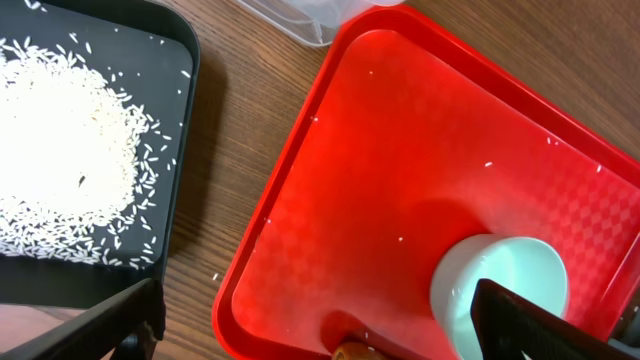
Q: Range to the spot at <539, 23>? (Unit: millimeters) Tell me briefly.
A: Somewhere near 279 millimeters.
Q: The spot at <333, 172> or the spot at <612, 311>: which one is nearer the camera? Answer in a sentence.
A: That's the spot at <333, 172>.
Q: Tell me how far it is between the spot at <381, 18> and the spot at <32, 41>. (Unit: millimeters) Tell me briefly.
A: Looks like 226 millimeters.
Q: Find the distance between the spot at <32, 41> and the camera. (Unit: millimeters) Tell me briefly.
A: About 198 millimeters from the camera.
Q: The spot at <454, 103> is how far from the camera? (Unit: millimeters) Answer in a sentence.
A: The depth is 269 millimeters.
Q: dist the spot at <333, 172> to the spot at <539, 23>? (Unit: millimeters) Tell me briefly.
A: Just about 223 millimeters.
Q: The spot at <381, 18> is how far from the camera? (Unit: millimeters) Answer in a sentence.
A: The camera is 232 millimeters from the spot at <381, 18>.
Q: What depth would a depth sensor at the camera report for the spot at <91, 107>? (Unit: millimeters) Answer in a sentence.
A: Its depth is about 211 millimeters.
